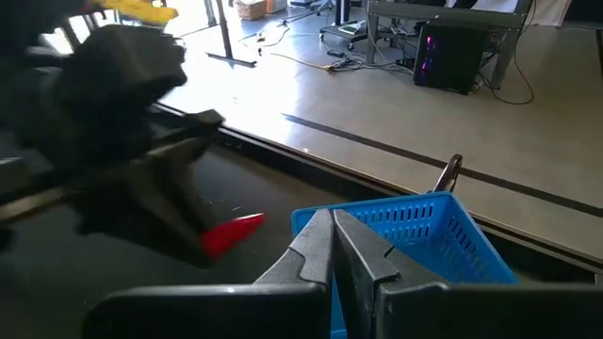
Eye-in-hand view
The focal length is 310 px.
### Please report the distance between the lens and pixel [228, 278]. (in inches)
11.3 in

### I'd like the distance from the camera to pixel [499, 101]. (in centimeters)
242.0 cm

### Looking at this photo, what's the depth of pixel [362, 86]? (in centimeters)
277.3 cm

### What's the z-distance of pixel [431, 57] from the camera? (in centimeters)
258.4 cm

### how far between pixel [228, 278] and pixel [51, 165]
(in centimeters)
17.1 cm

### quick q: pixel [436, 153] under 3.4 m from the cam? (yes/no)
yes

